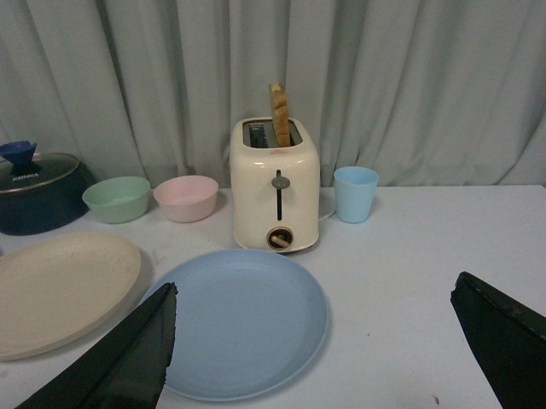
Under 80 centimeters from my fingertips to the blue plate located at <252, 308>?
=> Yes.
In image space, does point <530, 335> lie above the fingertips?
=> No.
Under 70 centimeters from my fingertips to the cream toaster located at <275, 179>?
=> Yes.
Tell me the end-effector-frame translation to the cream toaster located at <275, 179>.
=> Left: 0.6 centimeters, down: 12.4 centimeters and forward: 33.7 centimeters.
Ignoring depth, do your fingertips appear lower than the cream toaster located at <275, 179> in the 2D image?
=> Yes.
